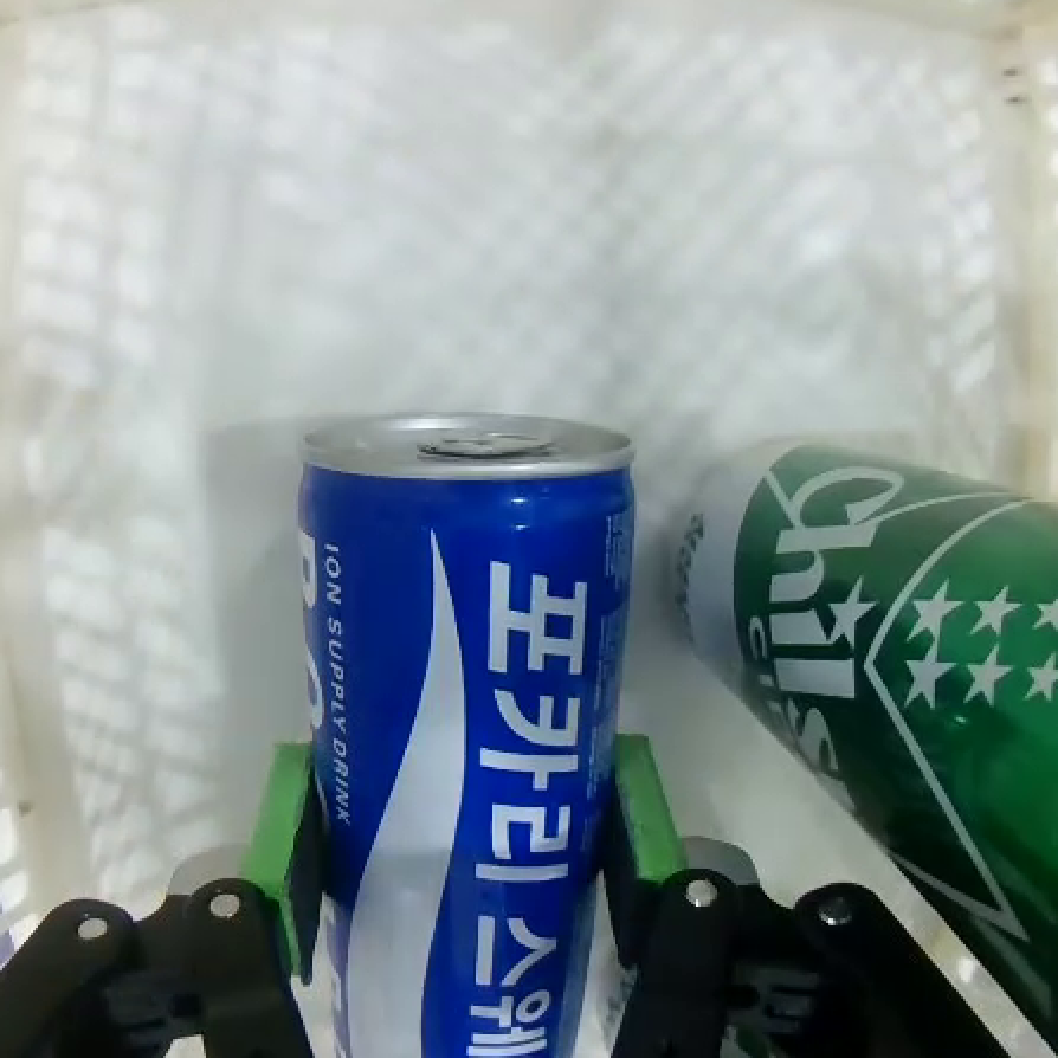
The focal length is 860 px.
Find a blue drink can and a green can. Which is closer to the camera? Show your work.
Blue drink can: at (465, 663), depth: about 11.0 cm
Green can: at (950, 689), depth: about 7.5 cm
Compare the depths: 7.5 < 11.0
Answer: green can
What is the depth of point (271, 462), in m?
0.165
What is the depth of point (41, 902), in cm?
17.6
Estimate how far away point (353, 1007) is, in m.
0.129
